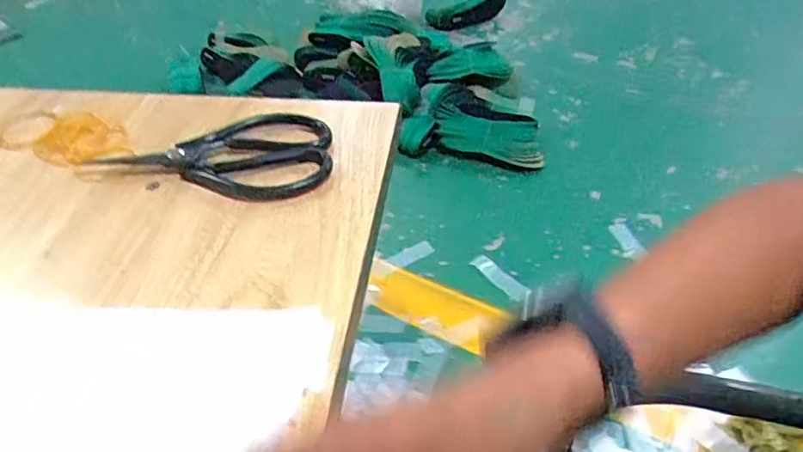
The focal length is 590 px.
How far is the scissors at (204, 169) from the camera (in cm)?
46.3
